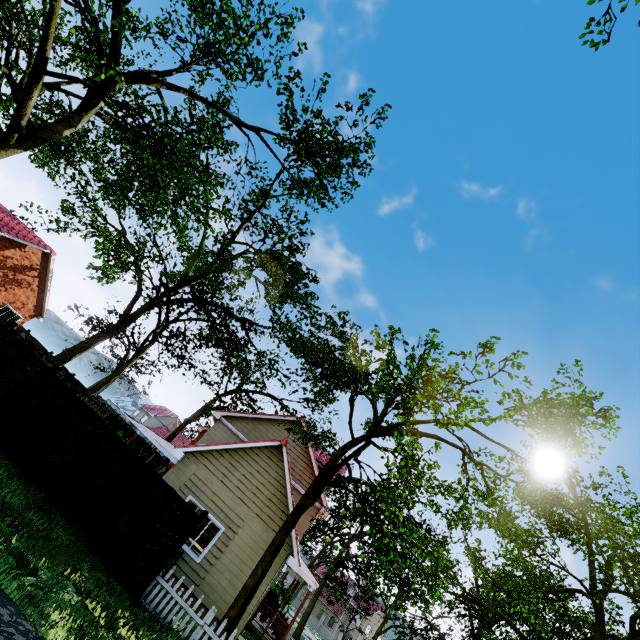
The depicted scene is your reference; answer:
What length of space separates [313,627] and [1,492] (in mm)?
61611

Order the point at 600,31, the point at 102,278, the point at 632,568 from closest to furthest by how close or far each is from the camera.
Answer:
the point at 632,568 < the point at 600,31 < the point at 102,278

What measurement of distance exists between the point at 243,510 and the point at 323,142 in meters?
14.8

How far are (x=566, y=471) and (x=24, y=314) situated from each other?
3345 cm

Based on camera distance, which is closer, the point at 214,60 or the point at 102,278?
the point at 214,60

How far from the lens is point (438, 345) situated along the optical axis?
15.0m

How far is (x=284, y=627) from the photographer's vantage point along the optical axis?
619 inches

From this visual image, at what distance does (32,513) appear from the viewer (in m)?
7.80

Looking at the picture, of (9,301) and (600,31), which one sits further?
(9,301)

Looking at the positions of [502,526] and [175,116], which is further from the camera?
[502,526]

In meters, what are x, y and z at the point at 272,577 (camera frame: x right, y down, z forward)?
(-1.87, 10.12, 12.58)

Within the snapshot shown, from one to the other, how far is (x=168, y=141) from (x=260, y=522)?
45.9 ft

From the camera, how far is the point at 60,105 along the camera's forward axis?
4141 centimetres

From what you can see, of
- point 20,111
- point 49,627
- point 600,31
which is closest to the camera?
point 49,627

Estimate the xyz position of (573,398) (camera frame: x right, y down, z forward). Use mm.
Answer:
(7681, 2378, 9695)

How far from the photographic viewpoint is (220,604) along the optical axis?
38.9 feet

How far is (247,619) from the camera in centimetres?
1180

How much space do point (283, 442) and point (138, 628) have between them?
807cm

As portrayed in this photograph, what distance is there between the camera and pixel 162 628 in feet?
27.4

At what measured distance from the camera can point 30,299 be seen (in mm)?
23625

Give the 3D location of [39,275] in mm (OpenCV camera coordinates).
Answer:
(-20188, -3203, 23031)

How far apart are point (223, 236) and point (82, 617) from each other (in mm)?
20953

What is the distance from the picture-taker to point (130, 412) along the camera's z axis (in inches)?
2958
